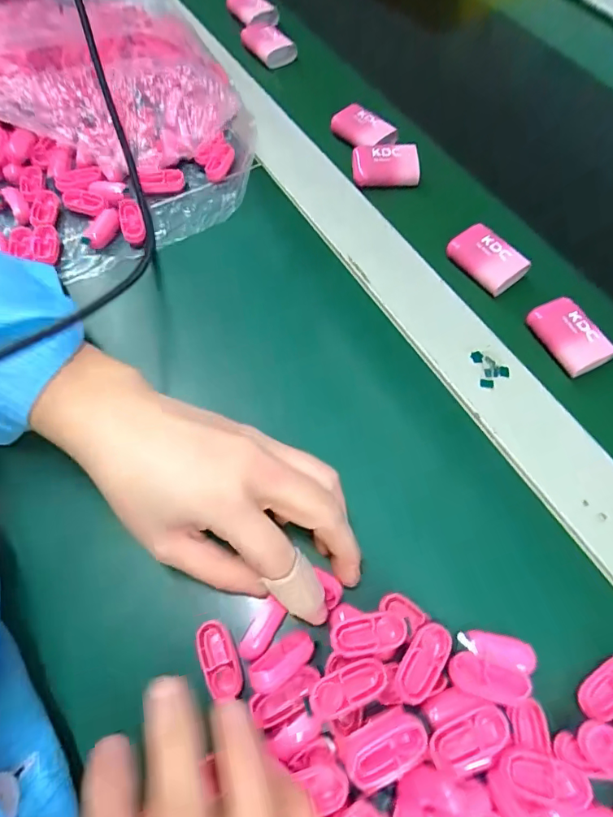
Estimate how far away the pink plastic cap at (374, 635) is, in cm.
21.1
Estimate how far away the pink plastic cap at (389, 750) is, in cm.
19.1
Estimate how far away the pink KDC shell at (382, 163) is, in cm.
36.9
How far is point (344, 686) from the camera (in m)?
0.199
